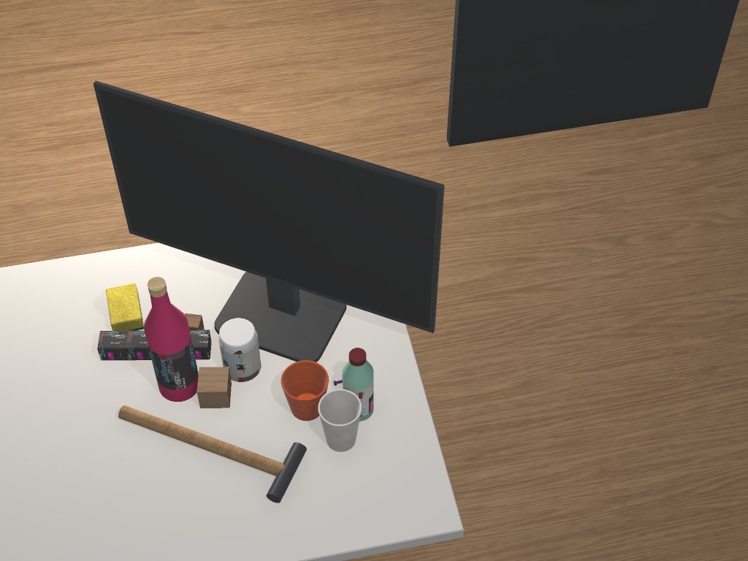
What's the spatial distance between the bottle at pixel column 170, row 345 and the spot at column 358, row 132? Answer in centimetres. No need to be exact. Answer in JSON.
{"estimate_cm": 157}
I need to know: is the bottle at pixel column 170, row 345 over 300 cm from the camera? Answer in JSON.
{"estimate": false}
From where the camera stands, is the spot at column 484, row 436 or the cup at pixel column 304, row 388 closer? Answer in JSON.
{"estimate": "cup at pixel column 304, row 388"}
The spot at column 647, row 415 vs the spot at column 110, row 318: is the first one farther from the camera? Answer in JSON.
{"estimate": true}
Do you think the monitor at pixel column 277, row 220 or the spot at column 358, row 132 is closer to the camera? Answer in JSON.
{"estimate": "monitor at pixel column 277, row 220"}
